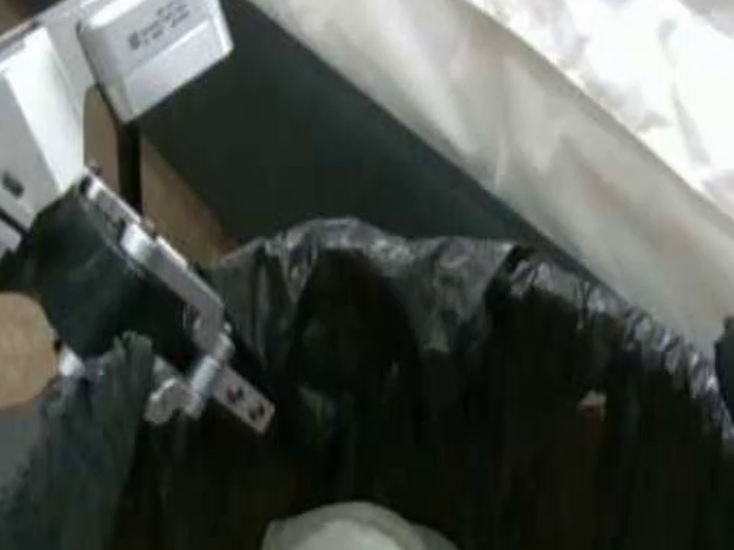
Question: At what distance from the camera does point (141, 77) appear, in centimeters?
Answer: about 22.6 cm

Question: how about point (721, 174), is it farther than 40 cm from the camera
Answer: no

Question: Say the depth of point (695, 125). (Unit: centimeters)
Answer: about 28.2 cm

